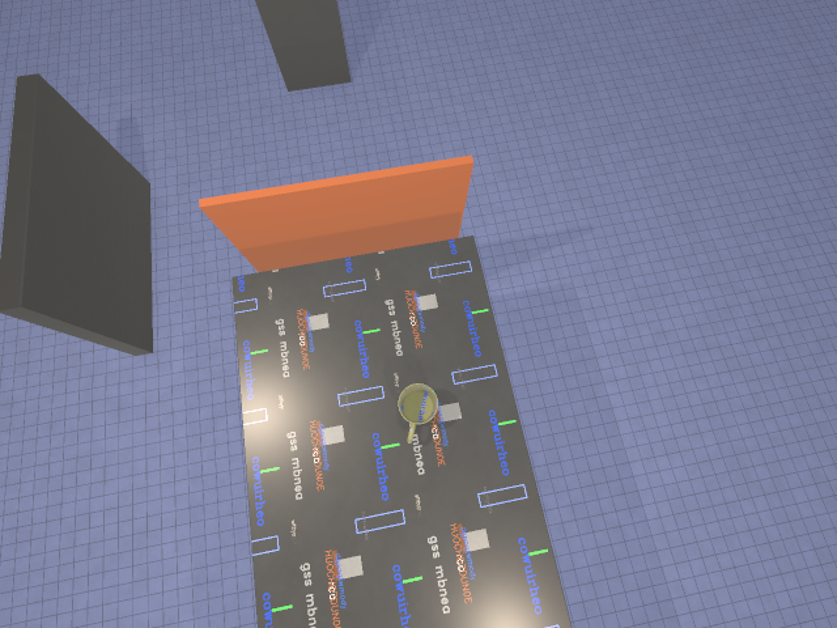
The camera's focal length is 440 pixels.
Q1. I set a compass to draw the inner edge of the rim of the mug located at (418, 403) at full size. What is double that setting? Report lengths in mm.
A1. 77

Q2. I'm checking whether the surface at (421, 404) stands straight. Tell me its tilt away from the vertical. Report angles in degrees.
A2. 90

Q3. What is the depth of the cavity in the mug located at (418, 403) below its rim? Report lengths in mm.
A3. 75

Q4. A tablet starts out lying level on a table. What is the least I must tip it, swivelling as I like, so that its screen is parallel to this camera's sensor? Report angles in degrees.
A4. 17

